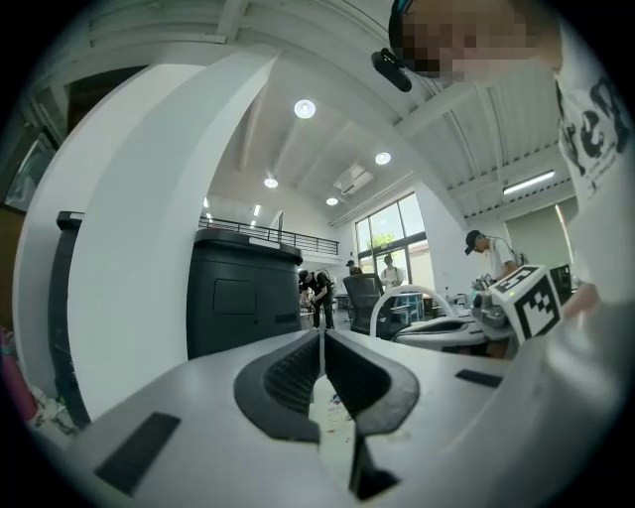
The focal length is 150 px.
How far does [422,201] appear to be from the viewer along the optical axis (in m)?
4.652

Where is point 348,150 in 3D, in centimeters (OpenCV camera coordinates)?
(107.1, -373.7, 469.0)

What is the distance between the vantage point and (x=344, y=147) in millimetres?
4602

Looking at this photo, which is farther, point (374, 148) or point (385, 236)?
point (385, 236)

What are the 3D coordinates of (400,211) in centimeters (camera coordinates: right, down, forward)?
(335.7, -174.5, 560.4)

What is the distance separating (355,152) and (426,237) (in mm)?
3959

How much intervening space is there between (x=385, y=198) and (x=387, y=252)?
91.69 inches

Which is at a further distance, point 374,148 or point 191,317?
point 374,148

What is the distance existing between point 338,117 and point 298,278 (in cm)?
528.0

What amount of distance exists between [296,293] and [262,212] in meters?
6.724

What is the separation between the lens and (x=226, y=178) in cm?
530.6

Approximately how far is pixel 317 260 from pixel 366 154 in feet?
16.501

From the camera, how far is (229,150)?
4.637m

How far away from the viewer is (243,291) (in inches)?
20.48

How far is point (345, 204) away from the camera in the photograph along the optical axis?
7.406 metres

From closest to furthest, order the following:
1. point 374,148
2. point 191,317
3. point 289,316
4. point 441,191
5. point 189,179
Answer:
point 189,179, point 191,317, point 289,316, point 441,191, point 374,148

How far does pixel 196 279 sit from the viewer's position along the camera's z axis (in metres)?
0.427

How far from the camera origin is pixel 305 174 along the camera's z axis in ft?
19.573

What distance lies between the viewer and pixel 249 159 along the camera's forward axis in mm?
5179

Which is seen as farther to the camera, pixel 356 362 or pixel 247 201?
pixel 247 201

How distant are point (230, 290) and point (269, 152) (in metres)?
6.298

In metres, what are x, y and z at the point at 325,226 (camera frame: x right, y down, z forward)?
(0.378, -1.475, 7.953)

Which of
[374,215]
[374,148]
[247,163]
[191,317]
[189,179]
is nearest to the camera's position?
[189,179]
